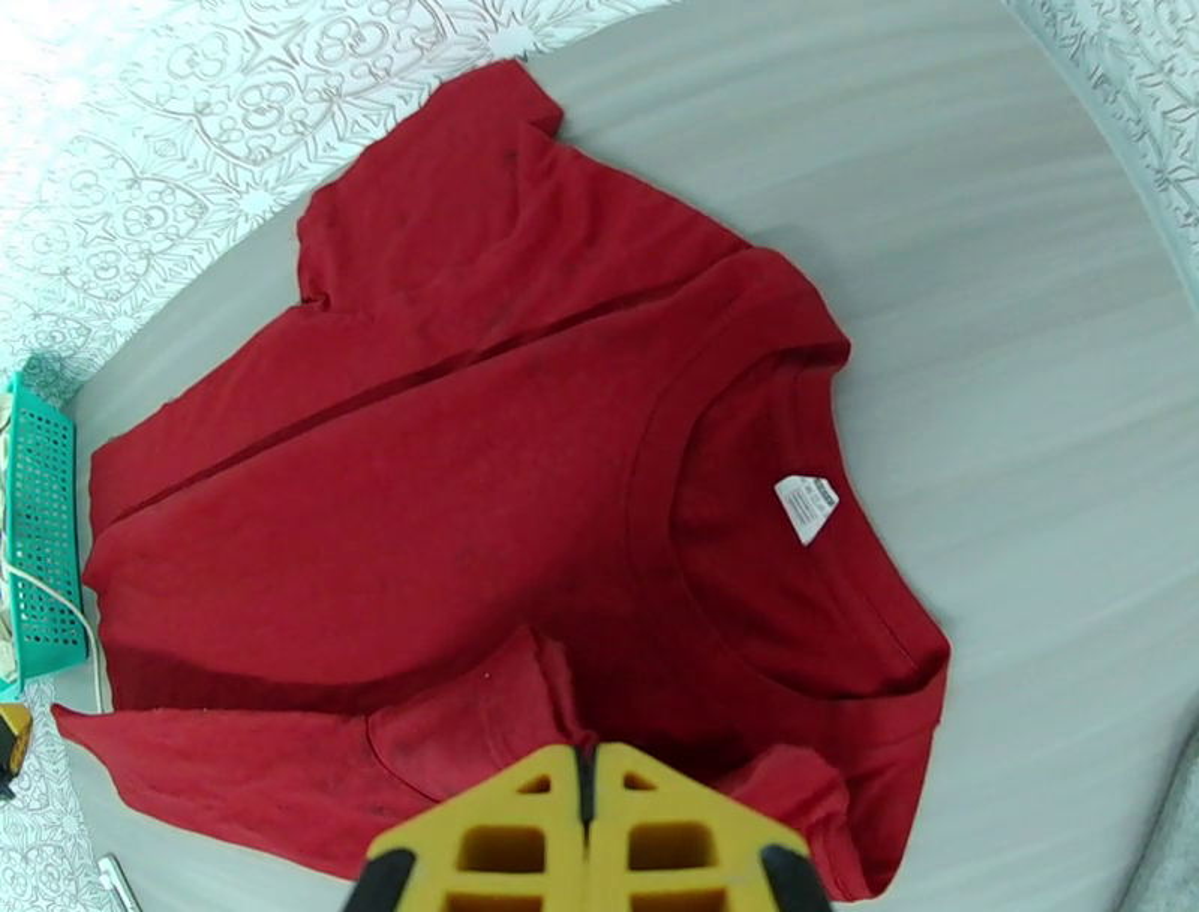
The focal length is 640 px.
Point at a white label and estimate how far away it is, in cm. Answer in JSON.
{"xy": [810, 498], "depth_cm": 23.2}
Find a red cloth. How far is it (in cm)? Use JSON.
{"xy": [534, 404], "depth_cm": 28.8}
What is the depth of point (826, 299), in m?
0.251
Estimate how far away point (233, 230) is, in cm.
44.1
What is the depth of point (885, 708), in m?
0.210
